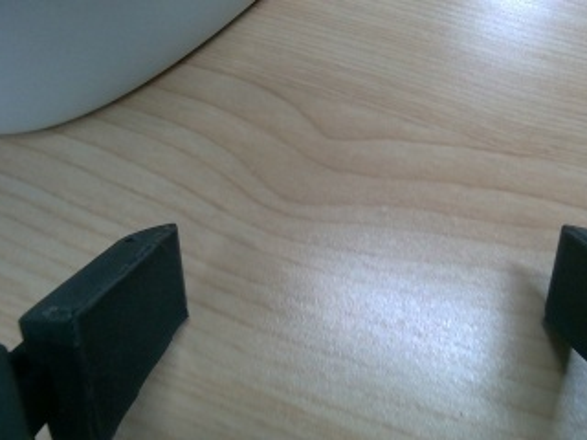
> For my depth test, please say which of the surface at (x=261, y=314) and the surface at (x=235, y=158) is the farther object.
the surface at (x=235, y=158)
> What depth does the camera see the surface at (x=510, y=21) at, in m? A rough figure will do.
0.14 m
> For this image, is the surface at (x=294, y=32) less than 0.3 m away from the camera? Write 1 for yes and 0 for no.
1
